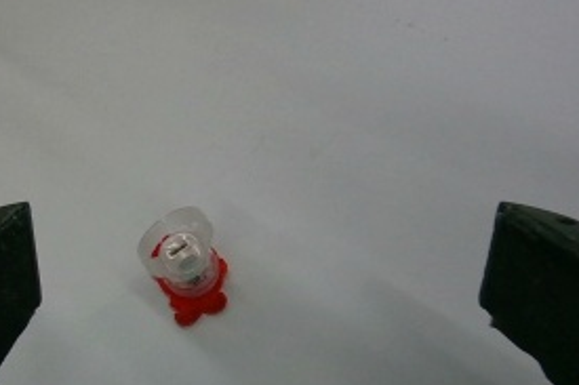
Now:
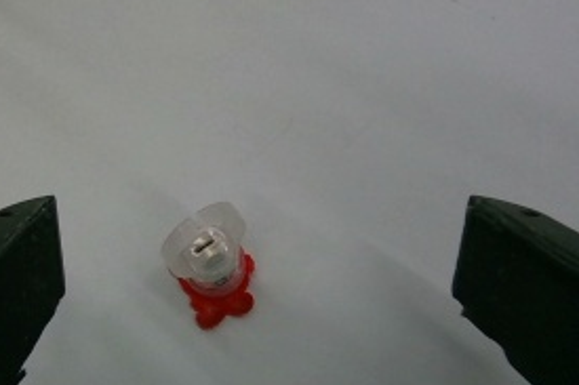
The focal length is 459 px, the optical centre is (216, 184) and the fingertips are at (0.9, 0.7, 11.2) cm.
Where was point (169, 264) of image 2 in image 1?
[148, 268]
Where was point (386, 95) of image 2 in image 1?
[352, 113]
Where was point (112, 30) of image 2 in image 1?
[102, 65]
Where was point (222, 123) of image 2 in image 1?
[199, 141]
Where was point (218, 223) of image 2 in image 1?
[187, 226]
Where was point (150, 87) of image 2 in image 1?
[135, 113]
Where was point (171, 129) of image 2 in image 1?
[153, 149]
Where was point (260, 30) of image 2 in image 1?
[235, 60]
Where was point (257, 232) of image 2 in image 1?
[231, 238]
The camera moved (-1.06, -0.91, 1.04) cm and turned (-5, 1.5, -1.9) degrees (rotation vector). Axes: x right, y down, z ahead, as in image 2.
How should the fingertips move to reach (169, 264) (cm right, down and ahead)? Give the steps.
Match in image 1: (148, 268)
Lens distortion: small
Without the rotation = (148, 268) rotated by (5, -1.5, 1.9) degrees = (134, 225)
Parallax in y = 225 − 264 = -39 px
Pixels from centre = 225 − 184 = 41 px
Depth = (focal length × move down − pixels from centre × move ahead) / parallax = (459 × (-0.91) − 41 × 1.04) / (-39) = (-417.69 − 42.64) / (-39) = -460.33 / (-39) = 11.8 cm
Right of the camera = (x − centre x) × depth / focal length = (169 − 216) × 11.8 / 459 = -1.2 cm
Down from the camera = (y − centre y) × depth / focal length = (264 − 184) × 11.8 / 459 = 2.1 cm
Offset = (right, down, depth) − fingertips = (-1.2, 2.1, 11.8) − (0.9, 0.7, 11.2) = (-2.1, 1.4, 0.6) cm
Between the fingers? maybe
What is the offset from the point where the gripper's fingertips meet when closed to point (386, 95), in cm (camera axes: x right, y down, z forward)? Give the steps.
Match in image 1: (352, 113)
Lens distortion: small
Without the rotation = (352, 113) rotated by (5, -1.5, 1.9) degrees = (344, 76)
Parallax in x = 344 − 386 = -42 px
Pixels from centre = 344 − 216 = 128 px
Depth = (focal length × move right − pixels from centre × move ahead) / parallax = (459 × (-1.06) − 128 × 1.04) / (-42) = (-486.54 − 133.12) / (-42) = -619.66 / (-42) = 14.8 cm
Right of the camera = (x − centre x) × depth / focal length = (386 − 216) × 14.8 / 459 = 5.5 cm
Down from the camera = (y − centre y) × depth / focal length = (95 − 184) × 14.8 / 459 = -2.9 cm
Offset = (right, down, depth) − fingertips = (5.5, -2.9, 14.8) − (0.9, 0.7, 11.2) = (4.6, -3.6, 3.6) cm
Between the fingers? no
